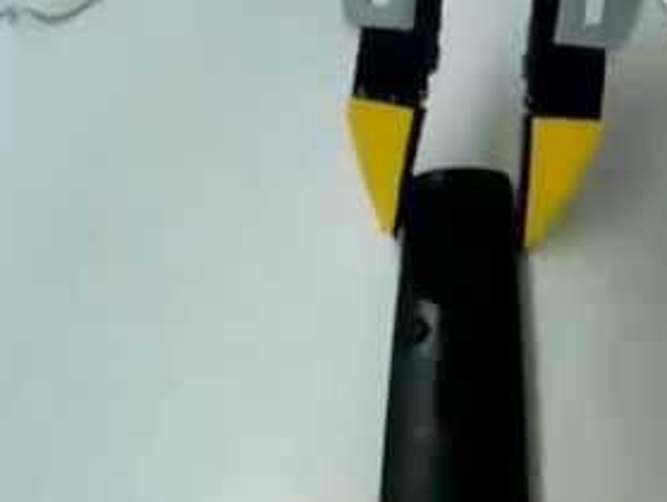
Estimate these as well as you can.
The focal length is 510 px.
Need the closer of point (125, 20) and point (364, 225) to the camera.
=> point (364, 225)
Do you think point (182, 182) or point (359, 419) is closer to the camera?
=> point (359, 419)
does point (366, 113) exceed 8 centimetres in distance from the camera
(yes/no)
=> yes
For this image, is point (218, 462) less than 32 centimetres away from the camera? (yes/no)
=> yes
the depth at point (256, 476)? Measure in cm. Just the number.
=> 14.1
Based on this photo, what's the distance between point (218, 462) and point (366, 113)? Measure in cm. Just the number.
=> 11.6
